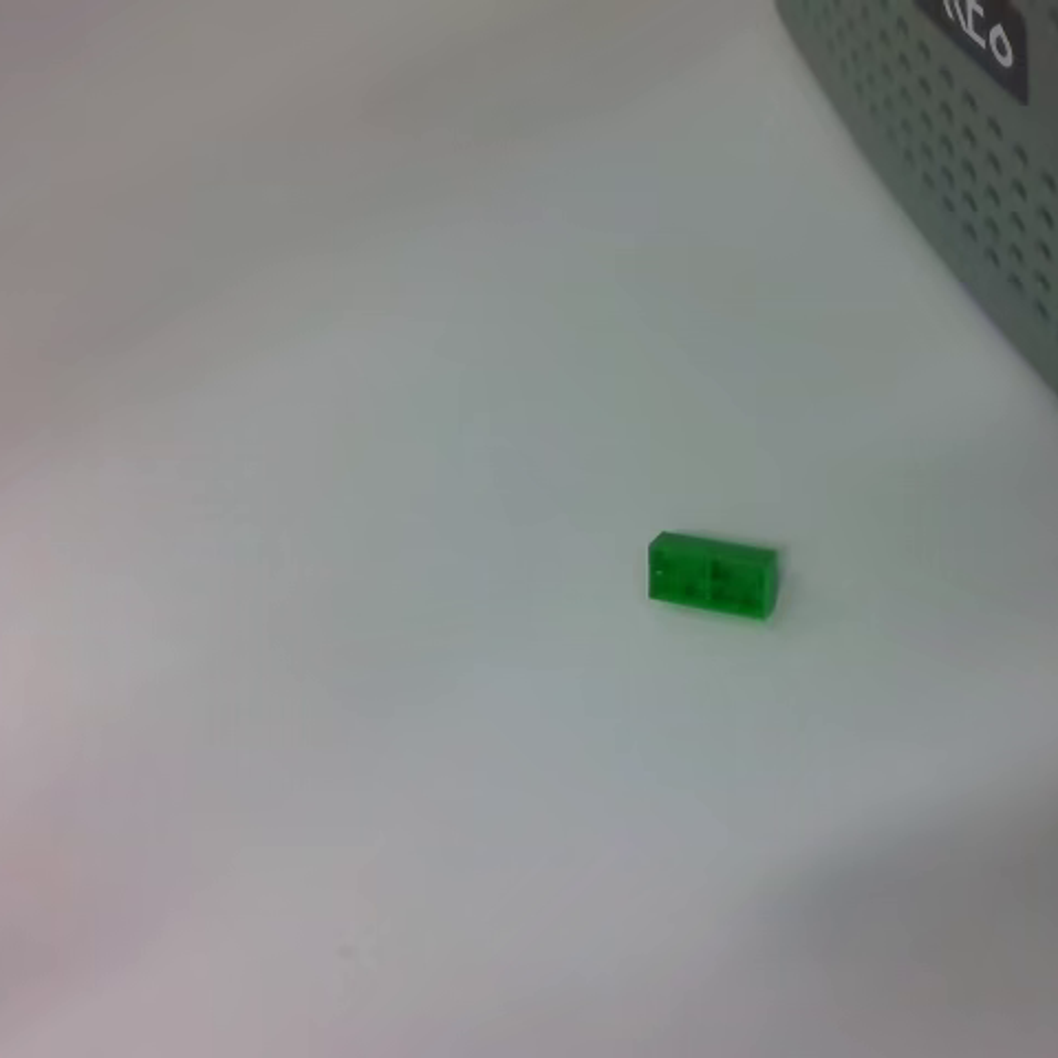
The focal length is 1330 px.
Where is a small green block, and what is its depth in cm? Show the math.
Position in the image: (706, 574)
Opposite edges: (648, 564), (776, 586)
Size in the image = sqrt((776 - 648)**2 + (586 - 564)**2) = 130 px
Physical size ~ 3.4 cm
Distance from the camera = focal length * physical size / size in the image = 1330 * 3.4 / 130 = 34.8 cm
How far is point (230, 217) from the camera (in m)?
0.47
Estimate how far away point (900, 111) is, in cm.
34.6
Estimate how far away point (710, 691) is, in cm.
32.9
